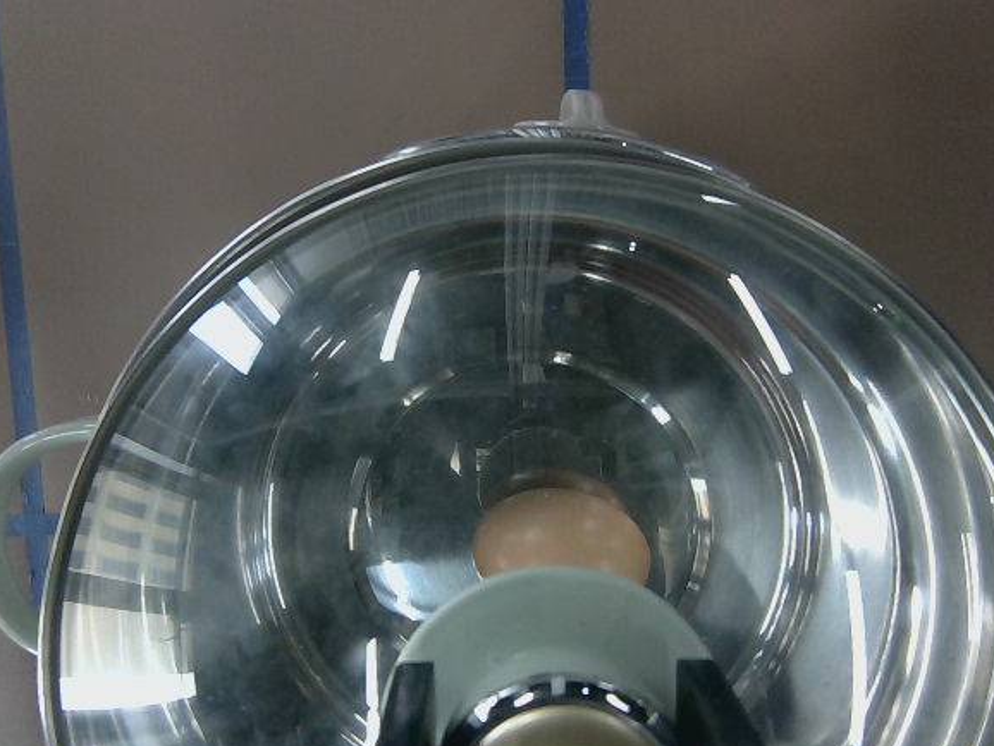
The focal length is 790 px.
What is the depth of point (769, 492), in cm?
24.1
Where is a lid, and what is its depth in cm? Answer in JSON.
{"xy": [527, 296], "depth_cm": 22.2}
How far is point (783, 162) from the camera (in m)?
0.31
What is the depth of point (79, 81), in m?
0.32
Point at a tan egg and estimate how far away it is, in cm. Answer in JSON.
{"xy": [549, 525], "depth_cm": 24.7}
